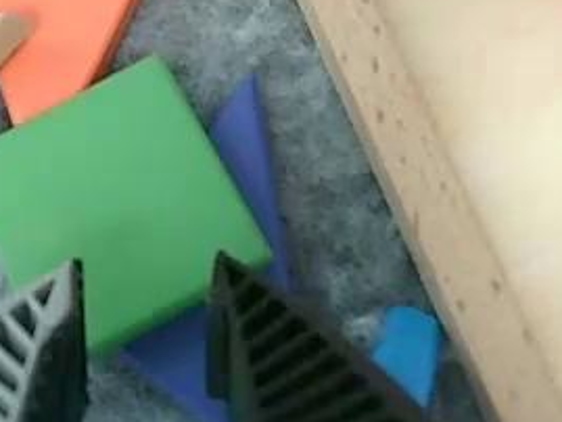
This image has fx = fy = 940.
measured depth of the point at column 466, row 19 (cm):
16
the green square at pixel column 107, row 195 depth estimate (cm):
14
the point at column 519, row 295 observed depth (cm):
15
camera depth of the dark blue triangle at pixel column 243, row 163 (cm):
15
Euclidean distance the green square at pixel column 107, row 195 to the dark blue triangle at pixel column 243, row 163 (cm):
2
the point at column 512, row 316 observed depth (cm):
14
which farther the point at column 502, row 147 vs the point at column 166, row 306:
point at column 502, row 147
